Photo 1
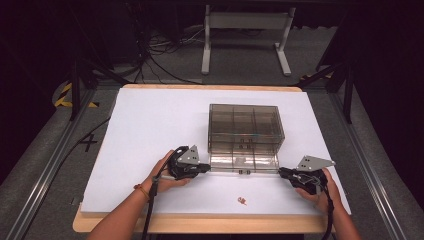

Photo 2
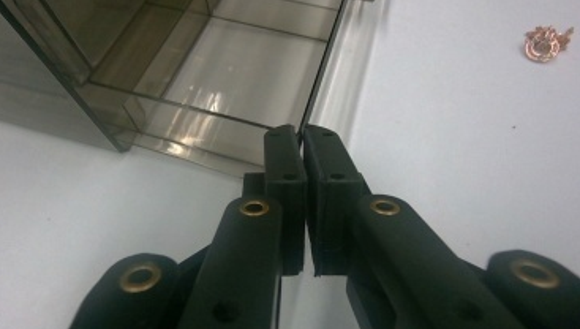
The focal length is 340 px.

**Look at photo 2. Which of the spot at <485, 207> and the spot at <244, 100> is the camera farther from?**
spot at <244, 100>

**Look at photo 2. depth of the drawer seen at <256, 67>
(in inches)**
6

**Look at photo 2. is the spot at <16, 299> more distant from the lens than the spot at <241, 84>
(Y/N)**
N

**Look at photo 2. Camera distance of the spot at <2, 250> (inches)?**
5

